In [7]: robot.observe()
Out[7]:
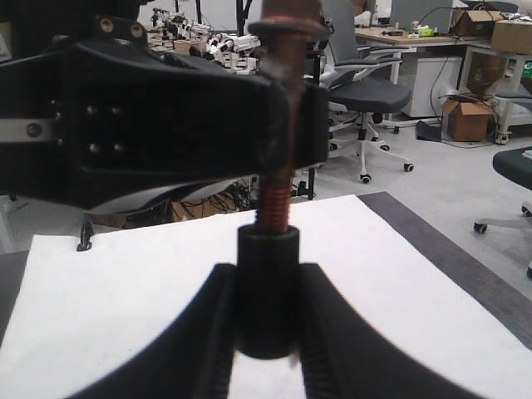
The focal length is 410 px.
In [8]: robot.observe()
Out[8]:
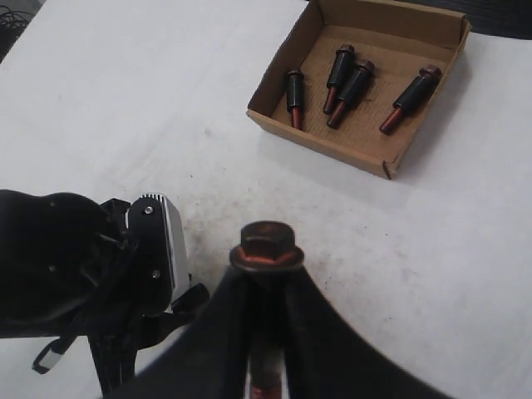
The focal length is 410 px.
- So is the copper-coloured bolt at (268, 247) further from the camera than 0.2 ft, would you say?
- yes
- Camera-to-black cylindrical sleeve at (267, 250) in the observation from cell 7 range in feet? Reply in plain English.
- The camera is 0.3 ft from the black cylindrical sleeve at (267, 250) in the observation from cell 7.
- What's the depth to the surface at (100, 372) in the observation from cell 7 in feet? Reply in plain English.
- Close to 1.5 ft.
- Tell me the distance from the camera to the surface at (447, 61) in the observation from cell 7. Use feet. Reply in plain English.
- 10.7 ft.
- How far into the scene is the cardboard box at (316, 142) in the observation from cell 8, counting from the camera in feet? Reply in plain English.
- 1.2 ft or so.
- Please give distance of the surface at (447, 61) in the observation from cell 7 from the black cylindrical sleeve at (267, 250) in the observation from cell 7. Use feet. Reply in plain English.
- Somewhere around 11.8 ft.
